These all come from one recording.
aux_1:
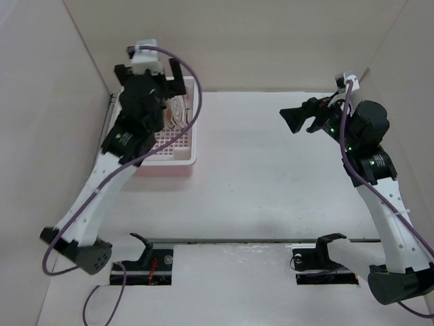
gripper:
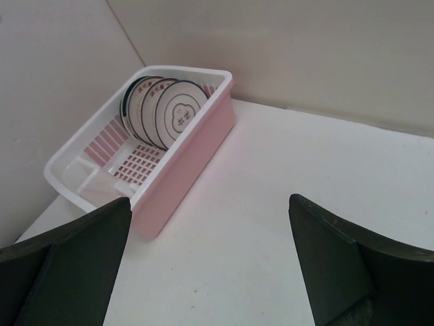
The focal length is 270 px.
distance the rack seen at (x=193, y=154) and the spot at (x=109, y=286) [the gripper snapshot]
19.2 in
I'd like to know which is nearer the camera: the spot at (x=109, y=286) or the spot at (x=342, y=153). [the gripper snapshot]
the spot at (x=109, y=286)
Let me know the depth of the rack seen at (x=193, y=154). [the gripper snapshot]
23.6 in
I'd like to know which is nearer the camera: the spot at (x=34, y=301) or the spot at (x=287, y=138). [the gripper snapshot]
the spot at (x=34, y=301)
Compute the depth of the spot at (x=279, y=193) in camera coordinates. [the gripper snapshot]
22.7 in
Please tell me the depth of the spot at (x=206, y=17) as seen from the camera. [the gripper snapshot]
25.2 in
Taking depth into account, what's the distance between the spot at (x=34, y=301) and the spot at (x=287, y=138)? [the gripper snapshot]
25.0 in
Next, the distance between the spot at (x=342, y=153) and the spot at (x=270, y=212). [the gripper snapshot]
8.1 in
